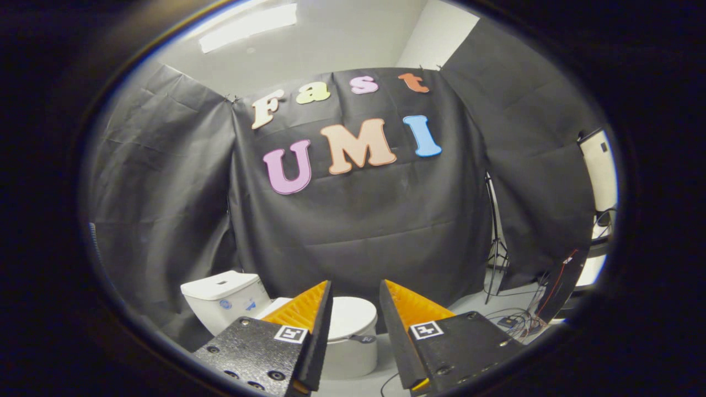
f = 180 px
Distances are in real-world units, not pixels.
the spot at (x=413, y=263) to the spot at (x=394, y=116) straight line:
891 mm
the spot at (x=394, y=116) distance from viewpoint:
861 mm
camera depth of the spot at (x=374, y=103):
868 mm
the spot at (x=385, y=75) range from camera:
883 mm
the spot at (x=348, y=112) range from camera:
871 mm
